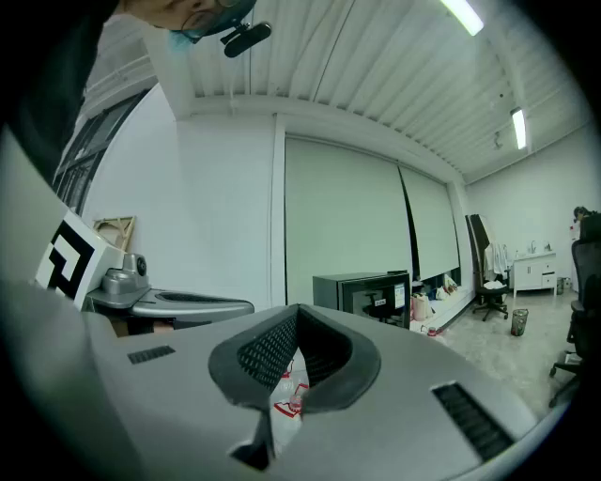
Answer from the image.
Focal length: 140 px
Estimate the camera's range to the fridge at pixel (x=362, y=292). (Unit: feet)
2
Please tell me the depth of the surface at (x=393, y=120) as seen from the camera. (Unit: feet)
5
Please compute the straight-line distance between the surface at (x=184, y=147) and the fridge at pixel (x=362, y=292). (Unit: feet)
6
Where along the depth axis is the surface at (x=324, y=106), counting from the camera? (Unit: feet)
5
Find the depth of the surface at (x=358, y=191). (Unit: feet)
5
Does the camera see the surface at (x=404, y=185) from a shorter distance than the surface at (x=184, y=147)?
No
